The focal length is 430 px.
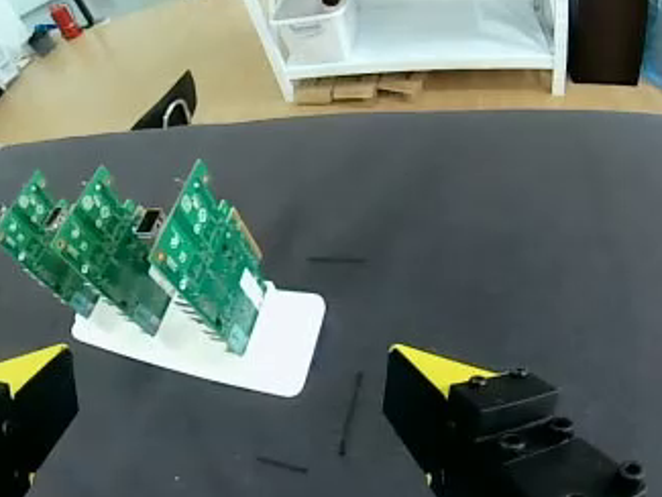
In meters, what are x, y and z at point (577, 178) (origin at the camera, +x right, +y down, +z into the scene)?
(0.216, -0.053, 0.324)

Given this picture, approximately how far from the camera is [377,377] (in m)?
0.275

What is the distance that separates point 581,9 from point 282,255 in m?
1.517

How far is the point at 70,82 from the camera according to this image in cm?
255.6

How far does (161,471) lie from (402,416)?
232 mm

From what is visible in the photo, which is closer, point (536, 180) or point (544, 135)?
point (536, 180)

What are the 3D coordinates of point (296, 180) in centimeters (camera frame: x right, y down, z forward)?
(-3.2, -6.4, 40.1)

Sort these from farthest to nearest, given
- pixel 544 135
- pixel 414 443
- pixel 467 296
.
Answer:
pixel 544 135
pixel 467 296
pixel 414 443

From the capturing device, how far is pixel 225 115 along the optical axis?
1.784 m

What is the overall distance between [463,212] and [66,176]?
0.512 metres

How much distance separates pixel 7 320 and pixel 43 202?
0.708ft

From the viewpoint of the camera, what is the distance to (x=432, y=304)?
29.7 centimetres

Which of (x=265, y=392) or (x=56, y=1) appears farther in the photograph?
(x=56, y=1)

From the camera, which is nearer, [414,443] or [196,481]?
[414,443]

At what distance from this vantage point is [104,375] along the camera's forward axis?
31.4 centimetres

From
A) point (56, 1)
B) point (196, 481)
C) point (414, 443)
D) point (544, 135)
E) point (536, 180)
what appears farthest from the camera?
point (56, 1)

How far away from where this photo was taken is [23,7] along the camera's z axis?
3.121 meters

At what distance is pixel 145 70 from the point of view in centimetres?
230.1

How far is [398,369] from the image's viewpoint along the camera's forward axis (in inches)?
4.29

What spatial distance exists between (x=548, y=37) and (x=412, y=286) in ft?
5.089

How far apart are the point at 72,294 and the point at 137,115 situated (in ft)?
6.563

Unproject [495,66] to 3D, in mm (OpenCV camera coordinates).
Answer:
(628, -632, 1386)

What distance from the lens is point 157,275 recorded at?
194mm
